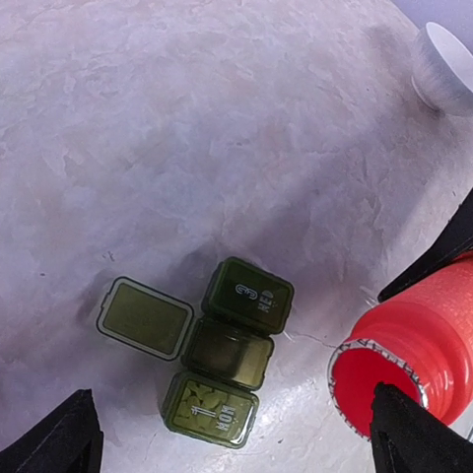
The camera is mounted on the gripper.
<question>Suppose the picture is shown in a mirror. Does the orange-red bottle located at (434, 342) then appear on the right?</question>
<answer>No.</answer>
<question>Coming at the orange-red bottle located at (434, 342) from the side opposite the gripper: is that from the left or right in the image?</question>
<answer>Right.</answer>
